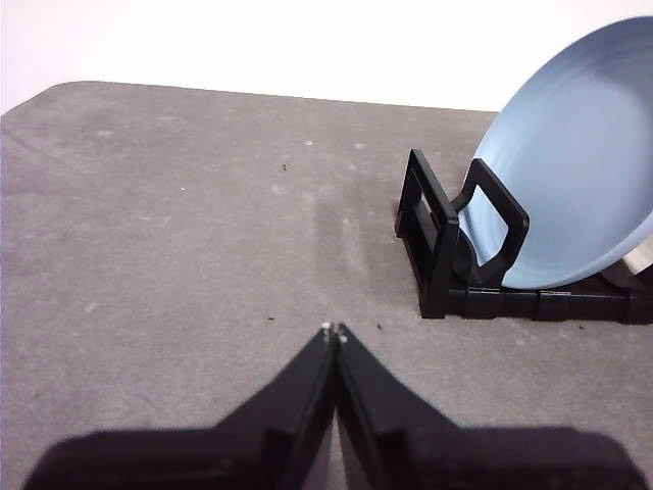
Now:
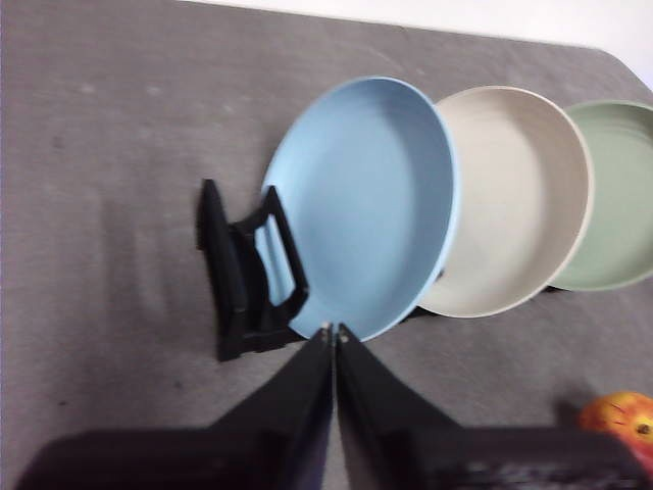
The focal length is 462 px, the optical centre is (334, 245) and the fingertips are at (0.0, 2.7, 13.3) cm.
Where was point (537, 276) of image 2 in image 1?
out of view
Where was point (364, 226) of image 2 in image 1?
[588, 178]
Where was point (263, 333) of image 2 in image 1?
[471, 290]
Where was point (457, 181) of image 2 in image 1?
out of view
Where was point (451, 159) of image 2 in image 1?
out of view
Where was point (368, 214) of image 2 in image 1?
[592, 166]
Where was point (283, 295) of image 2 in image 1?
[492, 253]
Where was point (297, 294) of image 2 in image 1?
[513, 235]
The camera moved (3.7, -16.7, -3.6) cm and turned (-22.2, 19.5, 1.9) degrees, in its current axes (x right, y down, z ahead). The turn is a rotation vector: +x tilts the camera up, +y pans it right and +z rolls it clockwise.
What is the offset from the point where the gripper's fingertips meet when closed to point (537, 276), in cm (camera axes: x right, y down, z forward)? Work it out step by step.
Match in image 1: out of view, so can't triangulate
Estimated depth ≈ 35.2 cm
Right of the camera = (x - centre x) × depth / focal length = (537 - 334) × 35.2 / 462 = 15.5 cm
Down from the camera = (y - centre y) × depth / focal length = (276 - 245) × 35.2 / 462 = 2.4 cm
Offset = (right, down, depth) - fingertips = (15.5, 2.4, 35.2) - (0.0, 2.7, 13.3) = (15.5, -0.3, 21.9) cm
Between the fingers? no
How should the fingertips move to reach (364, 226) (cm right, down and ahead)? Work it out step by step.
Match in image 1: (588, 178)
Lens distortion: small
With the camera's turn undone = (588, 178) rotated by (22.2, -19.5, -1.9) degrees = (423, -12)
Parallax in y = -12 - 226 = -238 px
Pixels from centre = -12 - 245 = -257 px
Depth = (focal length × move down - pixels from centre × move ahead) / parallax = (462 × (-16.7) - (-257) × (-3.6)) / (-238) = (-7715.4 - 925.2) / (-238) = -8640.6 / (-238) = 36.3 cm
Right of the camera = (x - centre x) × depth / focal length = (364 - 334) × 36.3 / 462 = 2.4 cm
Down from the camera = (y - centre y) × depth / focal length = (226 - 245) × 36.3 / 462 = -1.5 cm
Offset = (right, down, depth) - fingertips = (2.4, -1.5, 36.3) - (0.0, 2.7, 13.3) = (2.4, -4.2, 23.0) cm
Between the fingers? no
